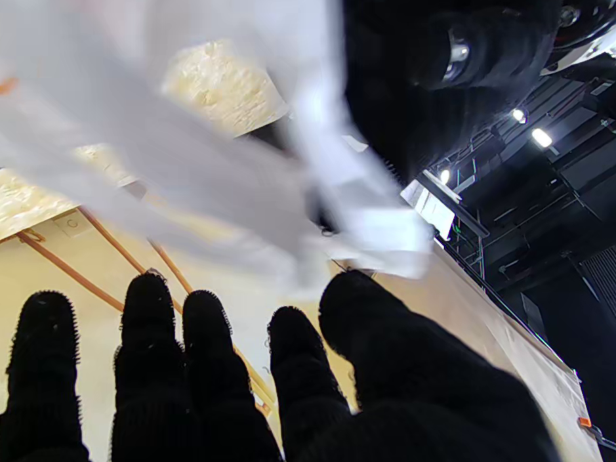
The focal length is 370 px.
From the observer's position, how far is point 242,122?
0.768 metres

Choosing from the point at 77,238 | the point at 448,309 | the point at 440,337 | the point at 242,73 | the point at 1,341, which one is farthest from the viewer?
the point at 448,309

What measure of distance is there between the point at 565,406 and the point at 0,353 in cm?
114.1

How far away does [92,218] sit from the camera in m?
0.535

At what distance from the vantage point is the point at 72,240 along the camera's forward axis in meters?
0.493

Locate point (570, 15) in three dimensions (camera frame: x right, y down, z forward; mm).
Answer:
(124, -103, 193)

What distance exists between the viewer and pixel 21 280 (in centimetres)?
41.6

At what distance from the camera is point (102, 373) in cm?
41.7

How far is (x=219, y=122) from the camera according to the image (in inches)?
26.48

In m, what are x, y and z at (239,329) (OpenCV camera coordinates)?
(-0.105, 0.149, 0.552)

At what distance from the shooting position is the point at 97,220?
0.537 meters

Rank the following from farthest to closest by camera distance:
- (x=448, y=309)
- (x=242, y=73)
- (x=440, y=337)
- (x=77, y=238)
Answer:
(x=448, y=309) → (x=242, y=73) → (x=77, y=238) → (x=440, y=337)

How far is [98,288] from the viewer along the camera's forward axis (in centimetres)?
47.4

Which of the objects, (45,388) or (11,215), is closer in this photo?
(45,388)

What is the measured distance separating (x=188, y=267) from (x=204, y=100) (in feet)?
0.865

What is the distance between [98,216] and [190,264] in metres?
0.162

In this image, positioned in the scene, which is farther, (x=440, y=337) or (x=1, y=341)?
(x=1, y=341)

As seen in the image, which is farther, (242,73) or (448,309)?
(448,309)

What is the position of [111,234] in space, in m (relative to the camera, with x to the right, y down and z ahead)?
(-0.302, 0.005, 0.536)

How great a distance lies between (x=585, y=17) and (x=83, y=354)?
525 millimetres

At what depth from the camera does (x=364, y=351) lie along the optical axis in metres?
0.073

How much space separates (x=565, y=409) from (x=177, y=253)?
3.168 feet

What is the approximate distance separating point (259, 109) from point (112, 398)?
0.611m
